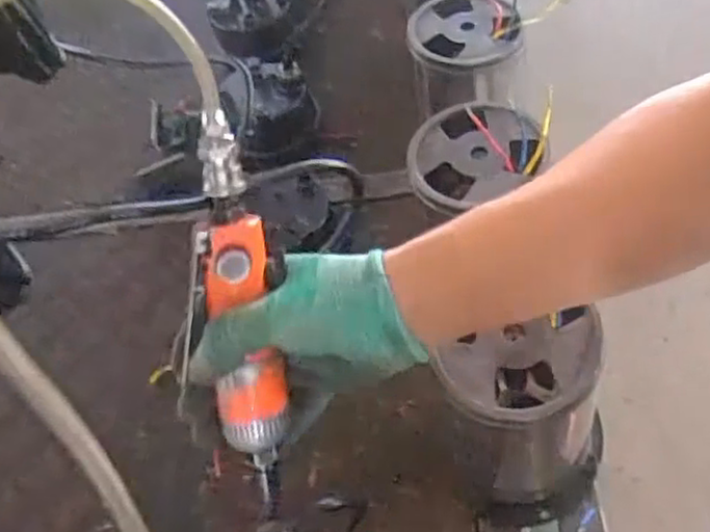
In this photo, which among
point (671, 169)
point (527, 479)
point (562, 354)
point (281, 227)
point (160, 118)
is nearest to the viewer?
point (671, 169)

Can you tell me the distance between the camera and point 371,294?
0.417m

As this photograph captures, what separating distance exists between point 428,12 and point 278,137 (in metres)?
0.241

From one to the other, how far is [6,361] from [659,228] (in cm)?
33.0

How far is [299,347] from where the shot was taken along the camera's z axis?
0.433m

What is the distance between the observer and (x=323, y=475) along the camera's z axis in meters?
0.667

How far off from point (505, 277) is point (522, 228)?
33 mm

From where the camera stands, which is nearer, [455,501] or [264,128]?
[455,501]

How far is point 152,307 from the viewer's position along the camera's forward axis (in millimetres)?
814

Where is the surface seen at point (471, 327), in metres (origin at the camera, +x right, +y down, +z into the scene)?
(0.073, 0.036, 0.446)

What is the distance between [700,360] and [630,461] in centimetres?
23.6

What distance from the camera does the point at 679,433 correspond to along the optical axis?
1.371m

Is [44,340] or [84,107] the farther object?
[84,107]

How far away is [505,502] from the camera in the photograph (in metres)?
0.617

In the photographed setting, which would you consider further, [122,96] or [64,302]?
[122,96]

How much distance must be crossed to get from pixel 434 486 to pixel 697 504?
92.7 cm

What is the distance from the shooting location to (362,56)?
97.5 cm

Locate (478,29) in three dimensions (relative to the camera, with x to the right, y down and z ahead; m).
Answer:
(0.120, -0.230, 0.668)

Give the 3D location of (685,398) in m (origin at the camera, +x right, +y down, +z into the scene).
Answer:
(0.644, 0.257, 1.372)

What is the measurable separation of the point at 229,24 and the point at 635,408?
102.3 cm

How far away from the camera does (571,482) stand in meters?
0.597

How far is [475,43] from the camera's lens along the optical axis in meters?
0.652

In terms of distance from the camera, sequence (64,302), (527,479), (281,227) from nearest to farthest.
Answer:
(527,479)
(281,227)
(64,302)
